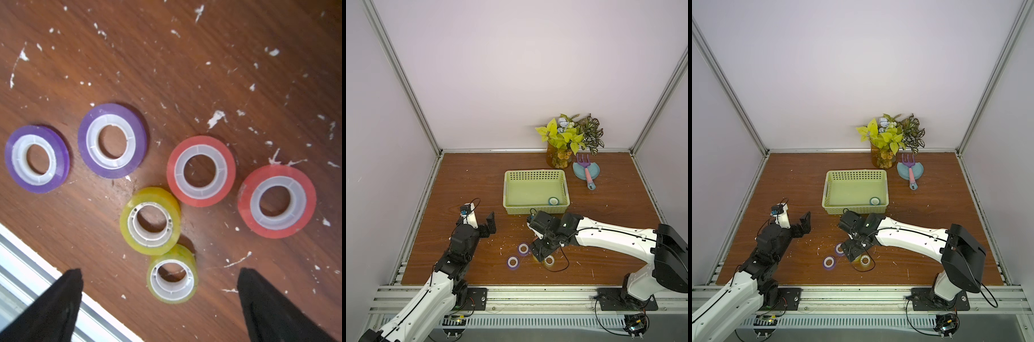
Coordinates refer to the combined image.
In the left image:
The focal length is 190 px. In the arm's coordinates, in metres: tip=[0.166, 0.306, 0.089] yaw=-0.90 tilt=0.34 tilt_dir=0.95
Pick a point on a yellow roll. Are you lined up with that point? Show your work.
Yellow roll: at (125, 225)
Going straight down, the gripper lands at: (165, 229)
Error right in the image ≈ -0.032 m
Error up in the image ≈ 0.003 m
Image right, in the arm's axes = (cos(yaw), sin(yaw)) = (cos(-0.90), sin(-0.90)) = (0.622, -0.783)
Image up, in the arm's axes = (-sin(yaw), cos(yaw)) = (0.783, 0.622)
Move = error right × image right + error up × image up = -0.032 × (0.622, -0.783) + 0.003 × (0.783, 0.622) = (-0.018, 0.027) m
Target = tip + move = (0.166, 0.306) + (-0.018, 0.027) = (0.148, 0.333) m
Length of the move = √((-0.018)² + 0.027²) = 0.032 m
Lined up (within 0.02 m)? 0.032 ≥ 0.02, so no
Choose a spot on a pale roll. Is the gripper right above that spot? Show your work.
Pale roll: at (172, 292)
Going straight down, the gripper lands at: (165, 229)
Error right in the image ≈ 0.006 m
Error up in the image ≈ -0.054 m
Image right, in the arm's axes = (cos(yaw), sin(yaw)) = (cos(-0.90), sin(-0.90)) = (0.622, -0.783)
Image up, in the arm's axes = (-sin(yaw), cos(yaw)) = (0.783, 0.622)
Move = error right × image right + error up × image up = 0.006 × (0.622, -0.783) + (-0.054) × (0.783, 0.622) = (-0.039, -0.038) m
Target = tip + move = (0.166, 0.306) + (-0.039, -0.038) = (0.127, 0.268) m
Length of the move = √((-0.039)² + (-0.038)²) = 0.054 m
Lined up (within 0.02 m)? 0.054 ≥ 0.02, so no
